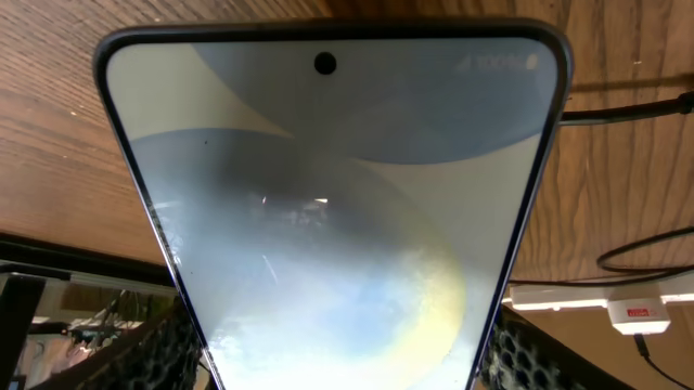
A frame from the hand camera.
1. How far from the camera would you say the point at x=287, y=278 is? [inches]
2.9
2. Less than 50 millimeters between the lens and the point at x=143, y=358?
No.
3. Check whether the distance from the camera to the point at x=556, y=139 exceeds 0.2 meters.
No.
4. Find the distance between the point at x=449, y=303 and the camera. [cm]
7.8
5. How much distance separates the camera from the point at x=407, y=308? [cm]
7.9
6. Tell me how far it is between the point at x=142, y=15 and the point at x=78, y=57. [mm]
31
